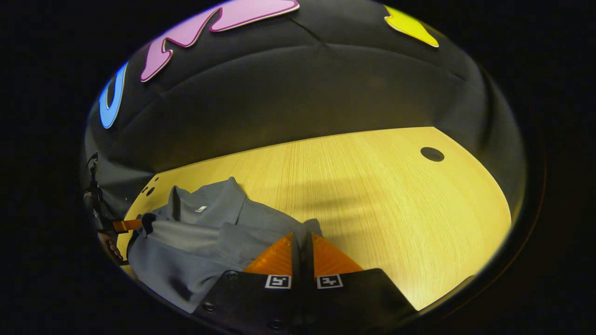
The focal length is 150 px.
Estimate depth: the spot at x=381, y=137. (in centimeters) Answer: 28.2 centimeters
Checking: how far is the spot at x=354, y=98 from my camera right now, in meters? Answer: 0.249 meters
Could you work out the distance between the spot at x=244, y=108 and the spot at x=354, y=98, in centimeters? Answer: 21.7 centimeters
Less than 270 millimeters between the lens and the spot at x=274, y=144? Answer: no
